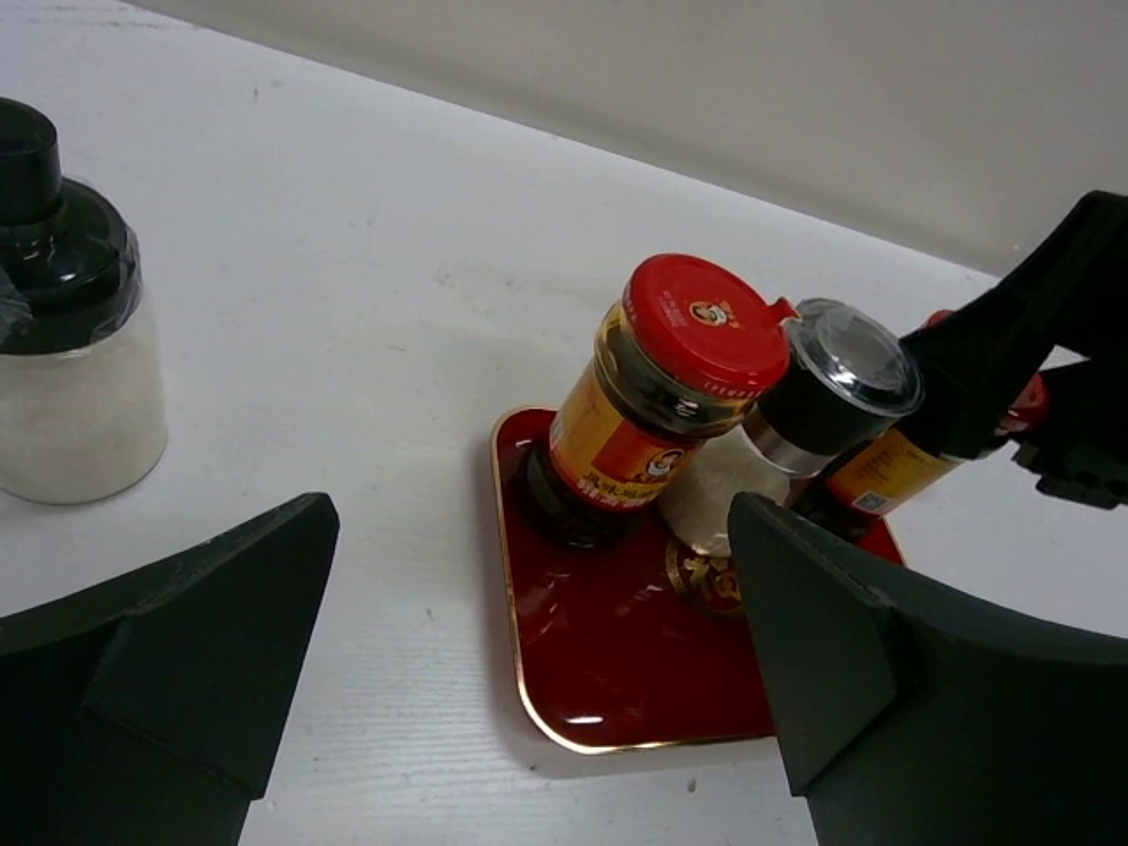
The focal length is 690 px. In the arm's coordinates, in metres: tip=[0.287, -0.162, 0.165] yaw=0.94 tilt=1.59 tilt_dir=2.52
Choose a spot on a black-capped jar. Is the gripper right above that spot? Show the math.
Black-capped jar: pixel (64, 351)
Going straight down, the gripper lands at: (384, 723)
Error right in the picture ≈ -0.126 m
Error up in the picture ≈ 0.065 m
Picture right, in the arm's axes = (cos(yaw), sin(yaw)) = (cos(0.94), sin(0.94)) = (0.590, 0.808)
Picture up, in the arm's axes = (-sin(yaw), cos(yaw)) = (-0.808, 0.590)
Move = error right × picture right + error up × picture up = -0.126 × (0.590, 0.808) + 0.065 × (-0.808, 0.590) = (-0.127, -0.063) m
Goal = tip + move = (0.287, -0.162) + (-0.127, -0.063) = (0.160, -0.225) m
Length of the move = √((-0.127)² + (-0.063)²) = 0.142 m
Lined up (within 0.02 m)? 0.142 ≥ 0.02, so no
